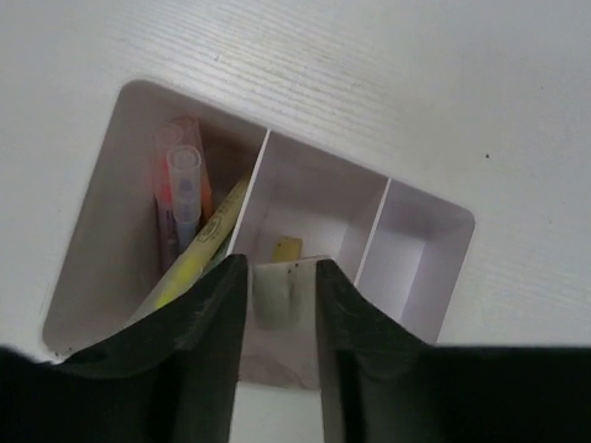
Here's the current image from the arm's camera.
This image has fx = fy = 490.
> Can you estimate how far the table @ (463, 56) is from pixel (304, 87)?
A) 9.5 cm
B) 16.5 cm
A) 9.5 cm
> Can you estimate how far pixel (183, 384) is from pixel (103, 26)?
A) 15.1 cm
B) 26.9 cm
B) 26.9 cm
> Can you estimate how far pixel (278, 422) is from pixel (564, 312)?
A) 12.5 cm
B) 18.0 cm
B) 18.0 cm
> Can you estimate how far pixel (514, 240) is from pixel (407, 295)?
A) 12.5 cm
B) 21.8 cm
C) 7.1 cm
C) 7.1 cm
